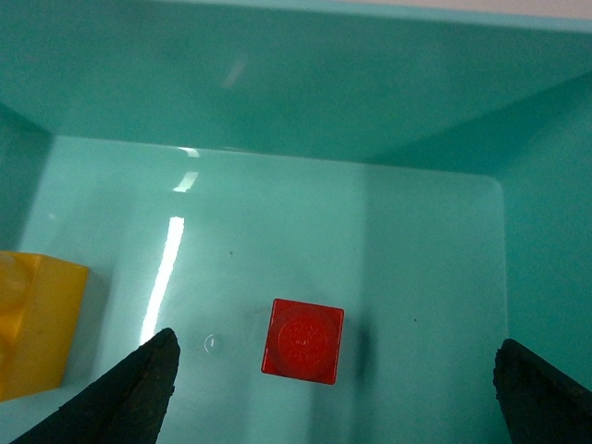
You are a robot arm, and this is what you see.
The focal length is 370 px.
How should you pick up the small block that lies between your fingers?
Centre the fingers over it, line them up with two opposite sides, then lower and close gently without pressing hard on the container's floor.
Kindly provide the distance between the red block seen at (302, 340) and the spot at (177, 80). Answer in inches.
4.7
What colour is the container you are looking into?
It is a teal or blue-green colour.
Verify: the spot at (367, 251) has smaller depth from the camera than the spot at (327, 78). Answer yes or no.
no
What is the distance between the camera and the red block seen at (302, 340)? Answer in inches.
5.4
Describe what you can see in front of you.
I'm looking down into a smooth teal container holding a small red toy block and part of a yellow one at the left edge. The dark tips of my gripper show at the lower left and lower right, and a bright streak of light reflects off the container's floor.
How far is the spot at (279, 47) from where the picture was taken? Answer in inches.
5.2
